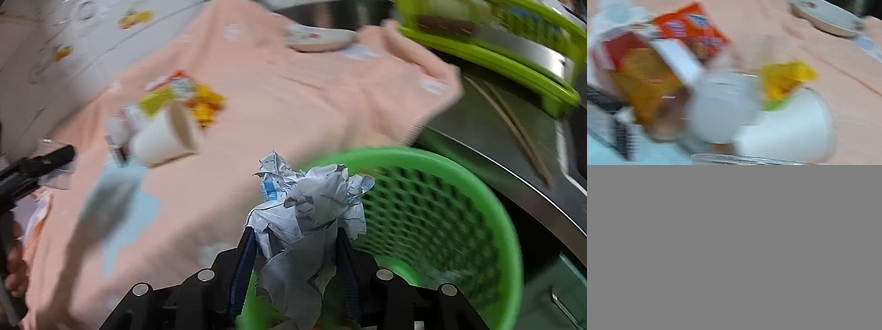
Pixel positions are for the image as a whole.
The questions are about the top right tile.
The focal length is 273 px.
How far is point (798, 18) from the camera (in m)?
0.533
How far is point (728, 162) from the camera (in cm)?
7.6
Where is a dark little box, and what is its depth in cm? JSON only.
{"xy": [593, 112], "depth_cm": 21.1}
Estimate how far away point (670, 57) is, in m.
0.223
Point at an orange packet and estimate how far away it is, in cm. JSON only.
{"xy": [690, 33], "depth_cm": 31.9}
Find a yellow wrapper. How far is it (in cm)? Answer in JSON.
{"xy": [783, 77], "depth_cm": 30.8}
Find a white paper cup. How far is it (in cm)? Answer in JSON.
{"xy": [792, 126], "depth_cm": 22.2}
